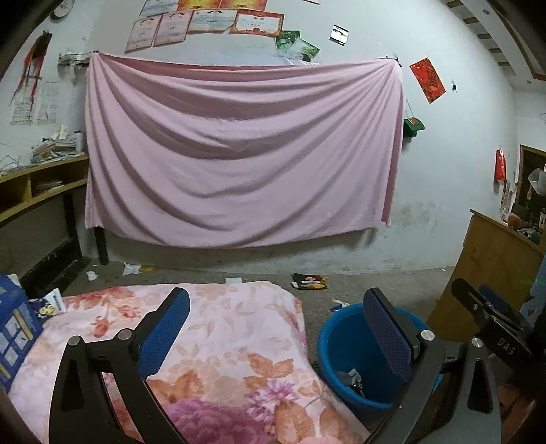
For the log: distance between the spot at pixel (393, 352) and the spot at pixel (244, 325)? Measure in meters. They're about 0.248 m apart.
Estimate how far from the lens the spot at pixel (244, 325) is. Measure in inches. Estimated at 11.0 in.
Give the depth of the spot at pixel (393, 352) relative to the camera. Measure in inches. I'd estimate 2.7 in.
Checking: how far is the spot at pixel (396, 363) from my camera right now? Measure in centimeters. Somewhere near 6.3 cm.
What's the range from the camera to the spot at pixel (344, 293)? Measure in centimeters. Somewhere near 117.7 cm.
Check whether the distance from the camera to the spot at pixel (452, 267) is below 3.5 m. Yep.
